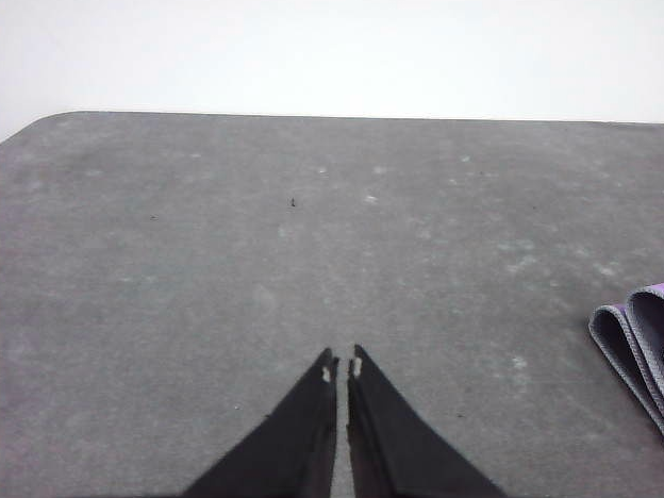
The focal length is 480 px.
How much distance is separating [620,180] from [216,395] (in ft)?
1.628

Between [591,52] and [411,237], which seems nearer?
[411,237]

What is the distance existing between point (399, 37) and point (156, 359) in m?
0.538

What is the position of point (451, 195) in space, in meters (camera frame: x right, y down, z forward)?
(0.123, -0.055, 0.494)

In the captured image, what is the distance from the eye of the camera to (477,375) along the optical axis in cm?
28.4

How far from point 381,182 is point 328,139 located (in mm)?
151

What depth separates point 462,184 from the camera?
0.516 m

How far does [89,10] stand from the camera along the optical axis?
2.079 feet

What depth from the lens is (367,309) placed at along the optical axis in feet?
1.094

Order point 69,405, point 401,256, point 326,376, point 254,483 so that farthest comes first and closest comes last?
point 401,256 > point 69,405 > point 326,376 > point 254,483

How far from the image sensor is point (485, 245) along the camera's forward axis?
1.348 feet

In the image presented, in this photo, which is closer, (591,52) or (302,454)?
(302,454)

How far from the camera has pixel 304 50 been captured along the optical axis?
2.159 ft

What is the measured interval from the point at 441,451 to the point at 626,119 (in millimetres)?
785

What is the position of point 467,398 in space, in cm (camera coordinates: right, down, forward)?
(7.6, 8.3, 26.9)

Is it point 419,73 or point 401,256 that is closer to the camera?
point 401,256

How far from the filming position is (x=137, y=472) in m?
0.228

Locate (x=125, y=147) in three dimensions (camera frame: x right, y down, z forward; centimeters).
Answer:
(-24.9, -12.2, 59.0)

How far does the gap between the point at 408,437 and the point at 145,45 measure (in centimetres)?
69.9

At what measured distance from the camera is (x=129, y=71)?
2.203 feet

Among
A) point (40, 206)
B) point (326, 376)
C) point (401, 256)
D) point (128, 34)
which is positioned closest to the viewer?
point (326, 376)

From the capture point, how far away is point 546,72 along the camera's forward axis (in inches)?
26.44

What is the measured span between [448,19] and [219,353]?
0.550 metres
